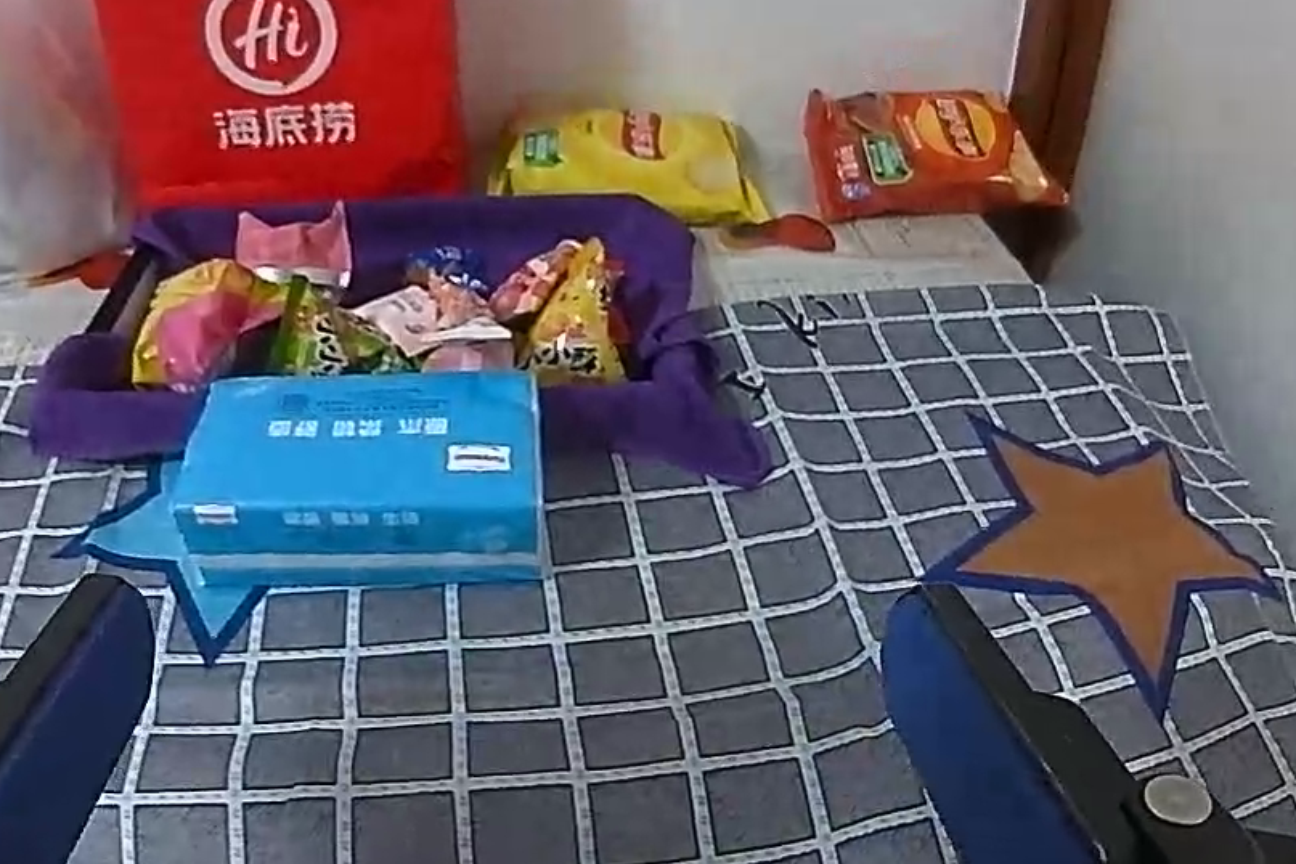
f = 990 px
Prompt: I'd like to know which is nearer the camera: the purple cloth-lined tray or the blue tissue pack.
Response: The blue tissue pack.

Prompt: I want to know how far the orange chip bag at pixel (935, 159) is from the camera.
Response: 676 mm.

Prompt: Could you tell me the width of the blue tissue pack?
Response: 93 mm.

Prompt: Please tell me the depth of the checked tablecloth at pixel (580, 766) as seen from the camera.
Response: 334 mm.

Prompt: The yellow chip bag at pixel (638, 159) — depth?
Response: 675 mm.

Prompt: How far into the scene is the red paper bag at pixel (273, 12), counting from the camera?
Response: 581 mm.

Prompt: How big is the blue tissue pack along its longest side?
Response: 157 mm.

